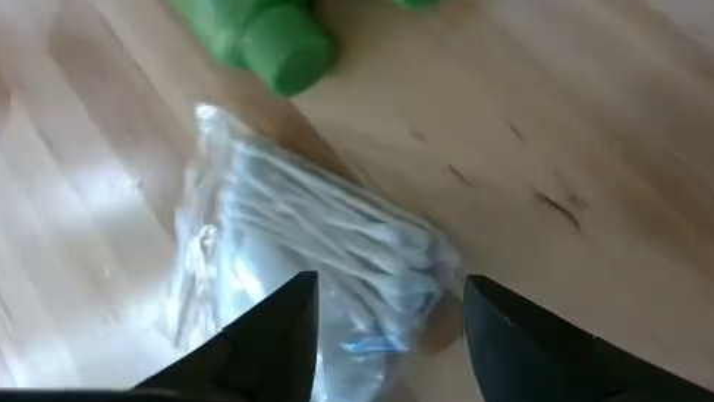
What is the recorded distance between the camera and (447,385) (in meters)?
0.137

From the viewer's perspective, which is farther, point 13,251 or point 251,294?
point 13,251

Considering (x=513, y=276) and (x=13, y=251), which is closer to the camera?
(x=513, y=276)

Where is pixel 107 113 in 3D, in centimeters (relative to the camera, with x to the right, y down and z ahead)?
(-11.5, -4.0, 21.8)

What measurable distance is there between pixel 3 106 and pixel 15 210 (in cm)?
6.2

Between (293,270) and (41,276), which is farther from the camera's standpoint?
(41,276)

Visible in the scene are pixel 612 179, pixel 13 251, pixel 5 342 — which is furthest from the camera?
pixel 5 342

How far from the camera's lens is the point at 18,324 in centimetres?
30.6

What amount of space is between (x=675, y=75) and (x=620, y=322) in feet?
0.183

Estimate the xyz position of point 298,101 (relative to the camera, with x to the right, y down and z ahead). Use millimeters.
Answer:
(-19, -32, 156)

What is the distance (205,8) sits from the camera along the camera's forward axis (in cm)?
14.0

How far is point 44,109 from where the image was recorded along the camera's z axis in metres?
0.250

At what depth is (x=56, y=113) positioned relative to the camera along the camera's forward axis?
0.800 feet

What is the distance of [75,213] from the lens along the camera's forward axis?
0.245 m

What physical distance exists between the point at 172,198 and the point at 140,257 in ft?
0.131

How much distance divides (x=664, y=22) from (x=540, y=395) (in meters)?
0.082

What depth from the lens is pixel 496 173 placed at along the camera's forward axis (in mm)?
124

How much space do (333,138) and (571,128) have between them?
0.226 ft

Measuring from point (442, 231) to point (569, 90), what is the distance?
1.88 inches

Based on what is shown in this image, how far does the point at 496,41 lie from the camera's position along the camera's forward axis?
4.74 inches

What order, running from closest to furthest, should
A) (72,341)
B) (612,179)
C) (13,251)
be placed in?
(612,179) → (72,341) → (13,251)

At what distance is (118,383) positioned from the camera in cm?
24.2

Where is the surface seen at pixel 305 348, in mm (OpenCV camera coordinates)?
(-10, 28, 88)
